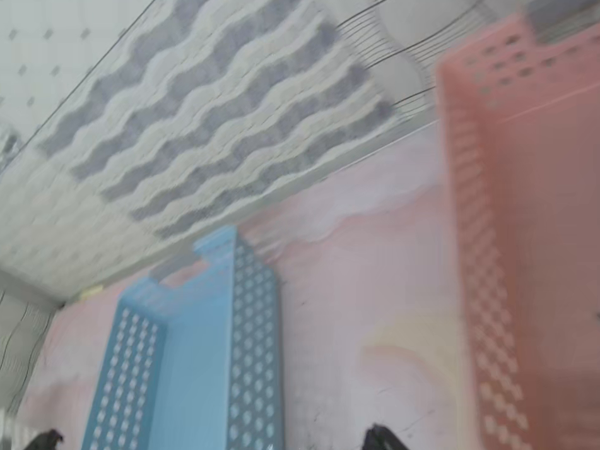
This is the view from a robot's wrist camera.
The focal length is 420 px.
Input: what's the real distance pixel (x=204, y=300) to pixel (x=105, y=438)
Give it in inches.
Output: 7.0 inches
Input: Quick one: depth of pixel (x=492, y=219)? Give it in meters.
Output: 0.354 meters
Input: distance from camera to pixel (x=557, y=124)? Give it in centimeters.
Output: 38.1 centimeters
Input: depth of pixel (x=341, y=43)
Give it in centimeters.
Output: 43.7 centimeters
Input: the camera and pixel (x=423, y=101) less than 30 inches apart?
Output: Yes
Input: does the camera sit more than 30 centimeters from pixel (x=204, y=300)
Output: Yes
